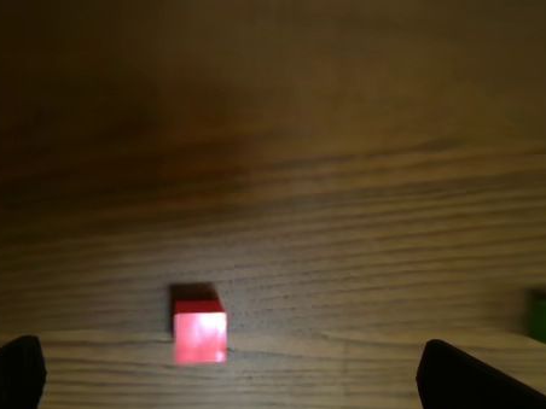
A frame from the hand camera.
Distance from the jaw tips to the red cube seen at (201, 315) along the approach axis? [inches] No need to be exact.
3
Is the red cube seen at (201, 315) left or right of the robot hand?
left
